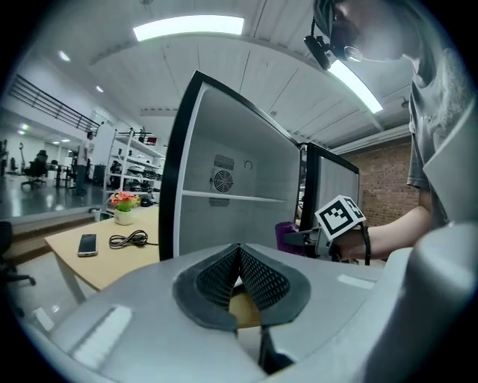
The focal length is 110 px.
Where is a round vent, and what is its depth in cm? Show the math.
Pixel: (222, 179)
Endpoints: (213, 181), (232, 181)
Apparent size = 232 - 213 = 19 px
True size ~ 7.5 cm
Depth = focal length * true size / apparent size = 110 * 7.5 / 19 = 43.4 cm
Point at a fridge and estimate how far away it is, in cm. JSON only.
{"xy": [236, 173], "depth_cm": 46.2}
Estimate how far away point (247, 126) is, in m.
0.278
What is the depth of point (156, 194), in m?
3.126
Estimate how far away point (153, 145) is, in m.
3.412
